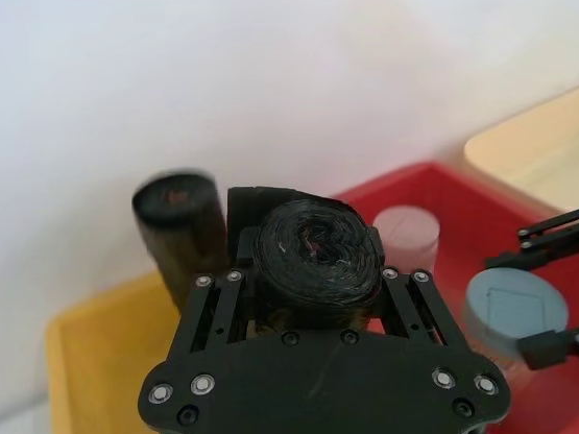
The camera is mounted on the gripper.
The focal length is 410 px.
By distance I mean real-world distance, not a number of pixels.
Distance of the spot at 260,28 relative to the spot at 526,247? 8.4 in
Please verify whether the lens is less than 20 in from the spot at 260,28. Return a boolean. true
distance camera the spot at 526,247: 8.7 in
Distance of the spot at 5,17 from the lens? 7.8 in
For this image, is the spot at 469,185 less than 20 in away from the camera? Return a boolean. true
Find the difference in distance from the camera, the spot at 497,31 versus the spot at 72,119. 7.0 in
